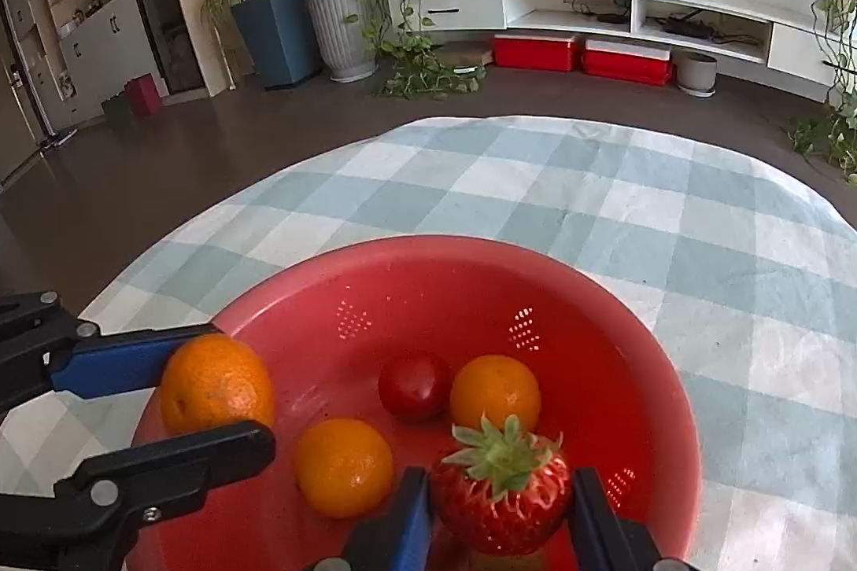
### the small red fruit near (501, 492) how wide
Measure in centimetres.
Around 3.0 centimetres across.

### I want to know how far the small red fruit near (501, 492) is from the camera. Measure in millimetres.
The camera is 103 millimetres from the small red fruit near (501, 492).

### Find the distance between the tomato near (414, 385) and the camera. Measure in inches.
The camera is 7.4 inches from the tomato near (414, 385).

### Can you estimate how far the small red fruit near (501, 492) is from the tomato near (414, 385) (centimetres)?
My estimate is 9.4 centimetres.

